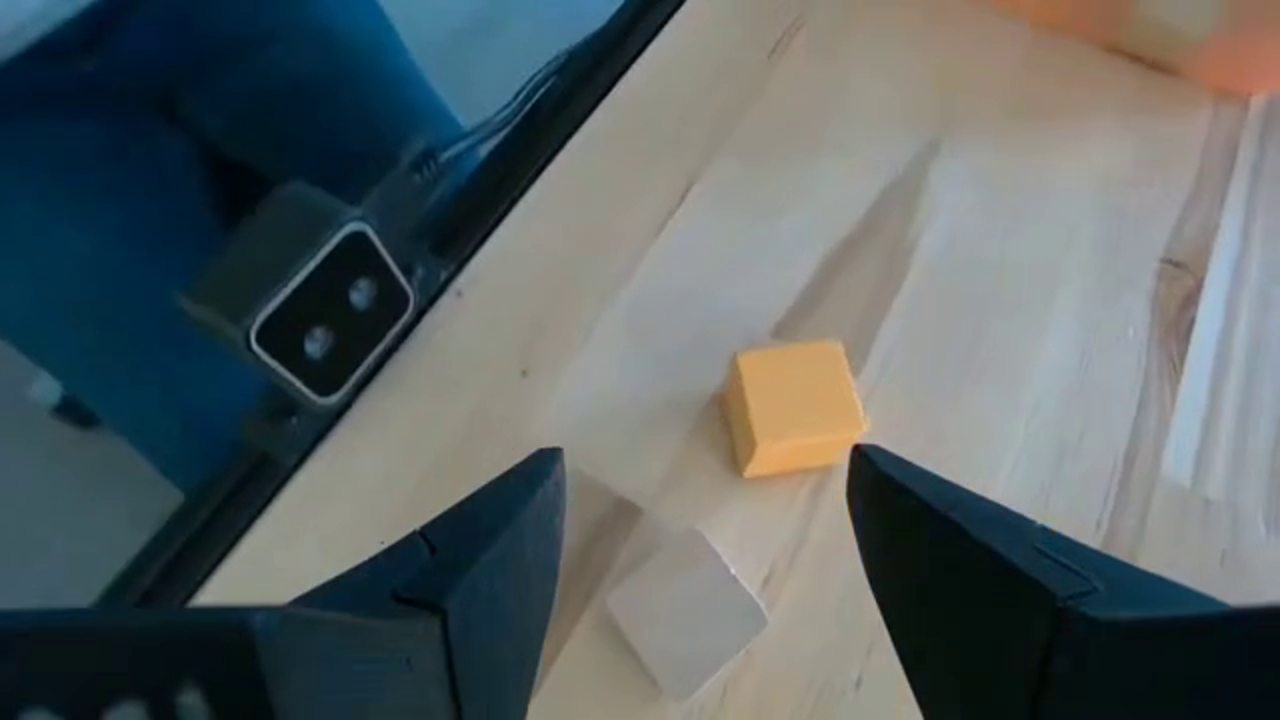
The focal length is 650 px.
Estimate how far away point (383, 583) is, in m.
0.063
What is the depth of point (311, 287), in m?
0.162
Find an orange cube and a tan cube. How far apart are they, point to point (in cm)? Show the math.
Orange cube: pixel (795, 407), depth ≈ 17.3 cm
Tan cube: pixel (685, 605), depth ≈ 15.0 cm
Difference in the image plane ≈ 5.4 cm
Depth difference = 17.3 − 15.0 = 2.3 cm
Distance = √(difference in the image plane² + depth difference²) = √(5.4² + 2.3²) = 5.9 cm
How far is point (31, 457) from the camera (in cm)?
18.8
